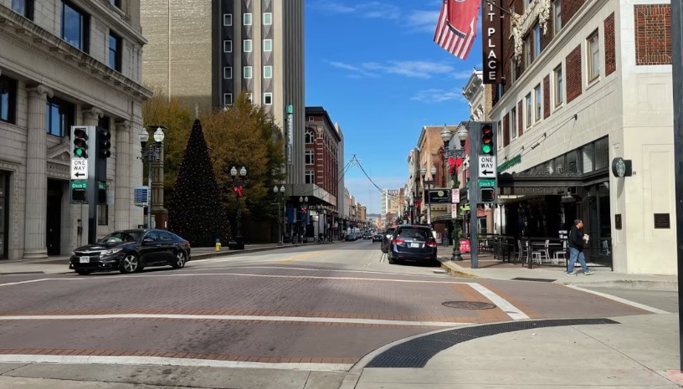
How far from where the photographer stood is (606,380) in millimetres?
5542

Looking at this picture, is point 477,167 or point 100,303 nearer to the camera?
point 100,303

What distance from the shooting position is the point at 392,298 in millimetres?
12165

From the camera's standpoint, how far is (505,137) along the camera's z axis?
35.9 m

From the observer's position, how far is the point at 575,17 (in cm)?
2146

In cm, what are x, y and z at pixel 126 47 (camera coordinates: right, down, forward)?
(-1345, -923, 3512)

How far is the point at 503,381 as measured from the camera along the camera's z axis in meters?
5.56

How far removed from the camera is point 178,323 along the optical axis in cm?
861

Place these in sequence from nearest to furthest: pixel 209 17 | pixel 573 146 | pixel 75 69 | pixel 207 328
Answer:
pixel 207 328, pixel 573 146, pixel 75 69, pixel 209 17

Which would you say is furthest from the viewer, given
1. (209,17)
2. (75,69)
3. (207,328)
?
(209,17)

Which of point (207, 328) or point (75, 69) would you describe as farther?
point (75, 69)

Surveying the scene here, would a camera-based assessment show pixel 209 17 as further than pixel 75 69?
Yes

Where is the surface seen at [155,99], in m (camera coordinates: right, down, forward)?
(-16.65, -8.53, 50.01)

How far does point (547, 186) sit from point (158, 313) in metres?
16.5

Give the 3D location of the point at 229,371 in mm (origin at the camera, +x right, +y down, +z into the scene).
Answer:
(-1237, 1958, 6142)

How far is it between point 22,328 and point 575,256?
15.2m

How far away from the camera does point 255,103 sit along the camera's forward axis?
226 ft

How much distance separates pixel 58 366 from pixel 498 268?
656 inches

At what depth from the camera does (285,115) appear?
71804 mm

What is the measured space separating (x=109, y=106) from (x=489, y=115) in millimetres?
25764

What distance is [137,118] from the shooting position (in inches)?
1442

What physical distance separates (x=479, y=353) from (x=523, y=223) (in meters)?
25.9

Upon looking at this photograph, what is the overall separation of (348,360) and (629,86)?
49.9ft
